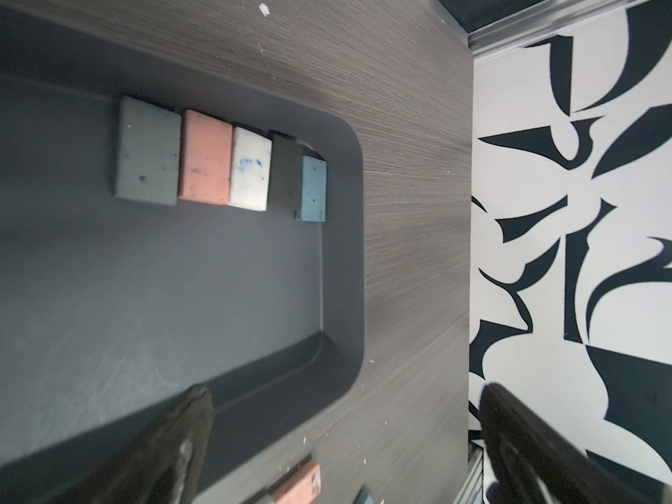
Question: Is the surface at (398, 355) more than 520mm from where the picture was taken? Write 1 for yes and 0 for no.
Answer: 0

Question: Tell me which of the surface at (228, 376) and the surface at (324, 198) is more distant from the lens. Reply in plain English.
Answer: The surface at (324, 198) is more distant.

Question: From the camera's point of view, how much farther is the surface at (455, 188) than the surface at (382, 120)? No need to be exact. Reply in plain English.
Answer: Around 153mm deeper.

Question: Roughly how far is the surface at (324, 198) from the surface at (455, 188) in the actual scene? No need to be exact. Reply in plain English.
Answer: Approximately 306mm.

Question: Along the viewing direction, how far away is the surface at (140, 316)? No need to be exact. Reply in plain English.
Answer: Close to 147mm.

